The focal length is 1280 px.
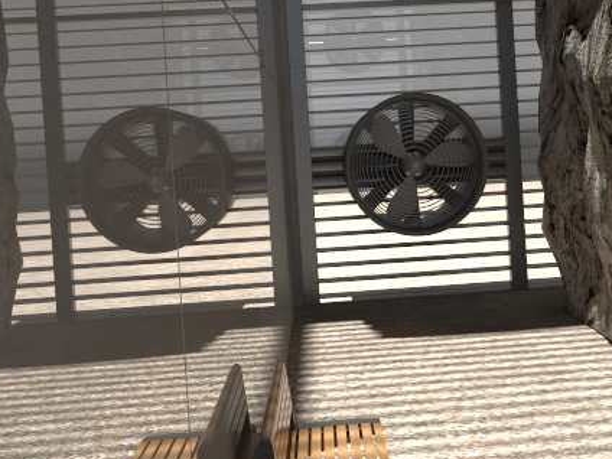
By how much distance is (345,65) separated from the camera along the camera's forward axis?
50.5 ft

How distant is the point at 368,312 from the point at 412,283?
1.43 meters

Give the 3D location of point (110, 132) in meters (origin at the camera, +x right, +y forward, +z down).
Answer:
(-0.35, 2.40, -0.18)

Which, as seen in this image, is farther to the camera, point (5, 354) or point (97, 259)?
point (97, 259)

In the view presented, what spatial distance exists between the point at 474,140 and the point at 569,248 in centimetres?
238

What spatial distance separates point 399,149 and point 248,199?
8169 mm

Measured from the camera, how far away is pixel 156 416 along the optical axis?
9.16ft

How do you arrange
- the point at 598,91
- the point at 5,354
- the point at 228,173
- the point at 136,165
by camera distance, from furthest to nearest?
the point at 598,91
the point at 228,173
the point at 136,165
the point at 5,354

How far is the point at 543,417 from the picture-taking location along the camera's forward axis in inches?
331

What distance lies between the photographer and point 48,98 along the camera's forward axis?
73.6 inches

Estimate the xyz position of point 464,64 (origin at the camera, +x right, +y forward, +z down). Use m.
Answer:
(1.94, 15.61, -2.04)

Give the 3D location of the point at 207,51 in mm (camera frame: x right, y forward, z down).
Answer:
(-350, 4638, -639)

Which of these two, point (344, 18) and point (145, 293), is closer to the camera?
point (145, 293)

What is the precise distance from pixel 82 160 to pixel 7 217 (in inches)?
20.5

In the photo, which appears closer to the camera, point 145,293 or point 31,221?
point 31,221

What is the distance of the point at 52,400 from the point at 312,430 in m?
4.83

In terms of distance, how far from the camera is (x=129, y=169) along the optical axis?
260 centimetres

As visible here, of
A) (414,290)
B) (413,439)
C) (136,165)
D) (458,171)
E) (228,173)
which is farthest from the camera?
(414,290)

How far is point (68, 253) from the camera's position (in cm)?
195

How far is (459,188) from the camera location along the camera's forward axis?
618 inches

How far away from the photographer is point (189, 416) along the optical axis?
3.42 m

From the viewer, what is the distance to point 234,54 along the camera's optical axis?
245 inches

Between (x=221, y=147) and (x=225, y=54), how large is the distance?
0.72m
